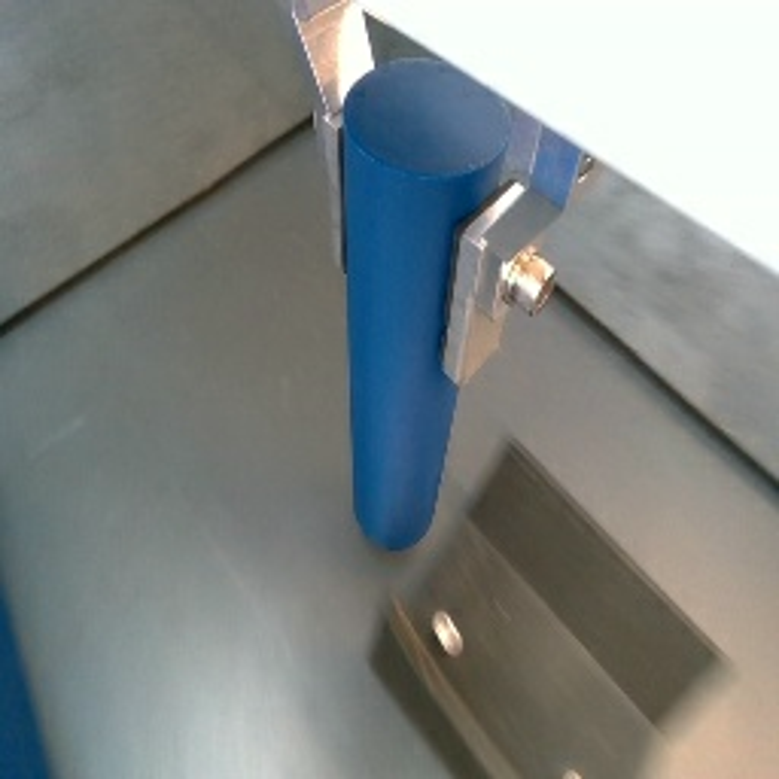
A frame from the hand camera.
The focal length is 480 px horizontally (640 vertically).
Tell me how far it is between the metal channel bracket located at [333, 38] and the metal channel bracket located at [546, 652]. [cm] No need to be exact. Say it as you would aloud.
twenty-two centimetres
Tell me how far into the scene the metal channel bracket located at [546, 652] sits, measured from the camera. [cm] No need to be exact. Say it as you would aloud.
twenty-three centimetres
